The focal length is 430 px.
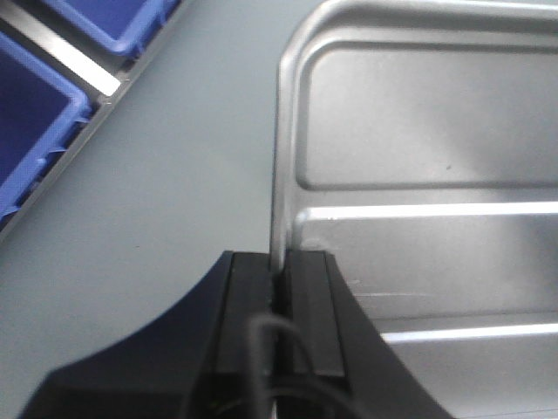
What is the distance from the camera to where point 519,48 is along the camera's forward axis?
135mm

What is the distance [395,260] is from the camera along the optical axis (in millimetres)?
151

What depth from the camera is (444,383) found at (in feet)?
0.554

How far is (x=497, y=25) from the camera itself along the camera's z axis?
0.126 metres

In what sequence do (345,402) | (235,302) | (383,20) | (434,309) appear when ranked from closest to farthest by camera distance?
1. (345,402)
2. (235,302)
3. (383,20)
4. (434,309)

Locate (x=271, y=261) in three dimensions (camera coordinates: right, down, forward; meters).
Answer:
(0.001, 0.019, 0.112)

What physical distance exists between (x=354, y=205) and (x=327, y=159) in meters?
0.019

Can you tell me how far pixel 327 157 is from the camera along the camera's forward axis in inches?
5.37

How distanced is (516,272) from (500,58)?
77 millimetres

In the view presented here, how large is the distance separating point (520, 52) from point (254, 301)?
0.115m

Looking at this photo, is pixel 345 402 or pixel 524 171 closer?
pixel 345 402

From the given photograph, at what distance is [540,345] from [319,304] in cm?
12.8

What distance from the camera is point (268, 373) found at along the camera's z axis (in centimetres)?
8.3

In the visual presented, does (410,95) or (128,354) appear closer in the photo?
(128,354)

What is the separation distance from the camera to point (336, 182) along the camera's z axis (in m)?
0.139

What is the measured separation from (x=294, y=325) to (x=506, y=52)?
11.1 centimetres

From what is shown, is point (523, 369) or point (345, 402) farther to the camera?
point (523, 369)

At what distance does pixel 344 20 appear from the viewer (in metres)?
0.116

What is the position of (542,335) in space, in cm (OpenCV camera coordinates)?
(10.5, 5.6, 16.6)

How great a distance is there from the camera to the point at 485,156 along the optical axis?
0.145 metres

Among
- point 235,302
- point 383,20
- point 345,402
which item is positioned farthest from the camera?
point 383,20

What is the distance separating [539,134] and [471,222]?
0.120 feet

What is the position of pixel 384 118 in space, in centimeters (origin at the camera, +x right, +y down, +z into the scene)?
(3.7, -2.3, 13.6)
